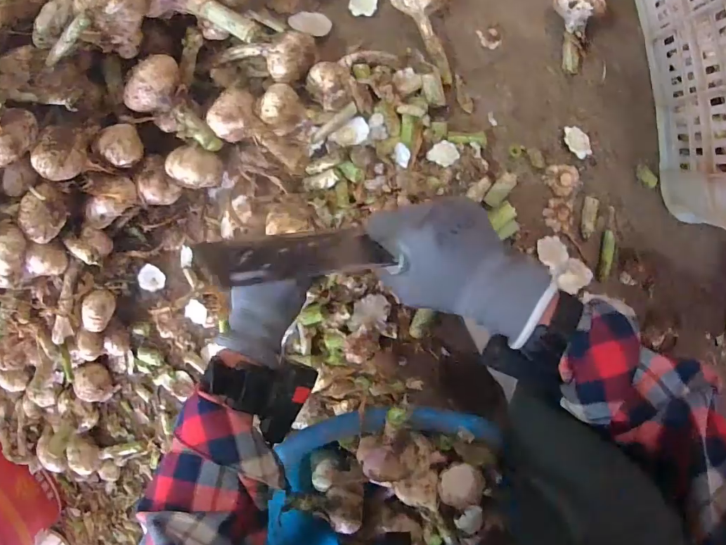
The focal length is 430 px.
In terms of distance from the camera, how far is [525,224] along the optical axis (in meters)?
0.453

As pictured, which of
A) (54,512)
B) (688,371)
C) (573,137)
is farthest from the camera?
(54,512)

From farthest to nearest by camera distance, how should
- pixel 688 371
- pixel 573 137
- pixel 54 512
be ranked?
pixel 54 512, pixel 573 137, pixel 688 371

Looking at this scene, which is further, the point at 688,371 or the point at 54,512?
the point at 54,512

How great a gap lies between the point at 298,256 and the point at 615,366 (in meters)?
0.214

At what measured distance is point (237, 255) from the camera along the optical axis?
24.8 cm

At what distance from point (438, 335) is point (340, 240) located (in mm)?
233

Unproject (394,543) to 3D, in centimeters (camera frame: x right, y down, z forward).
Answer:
(4.0, 29.5, 40.7)

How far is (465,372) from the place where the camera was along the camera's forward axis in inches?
19.42

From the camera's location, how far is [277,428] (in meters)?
0.333

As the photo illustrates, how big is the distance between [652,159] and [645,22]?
0.178 meters

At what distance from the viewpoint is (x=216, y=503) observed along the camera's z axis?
25.4 centimetres

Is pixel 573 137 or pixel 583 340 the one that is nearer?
pixel 583 340

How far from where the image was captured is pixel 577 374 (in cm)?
24.9

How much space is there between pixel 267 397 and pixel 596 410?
244 millimetres

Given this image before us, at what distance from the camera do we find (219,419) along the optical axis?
0.274 metres

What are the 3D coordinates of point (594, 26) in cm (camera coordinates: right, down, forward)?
(28.4, -31.0, 41.1)

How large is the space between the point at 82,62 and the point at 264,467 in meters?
0.440

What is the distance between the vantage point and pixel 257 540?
282 mm

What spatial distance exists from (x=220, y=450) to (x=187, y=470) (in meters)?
0.029

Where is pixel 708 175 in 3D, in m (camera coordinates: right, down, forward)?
(0.347, -0.111, 0.323)

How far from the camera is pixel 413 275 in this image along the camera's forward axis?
0.951 feet
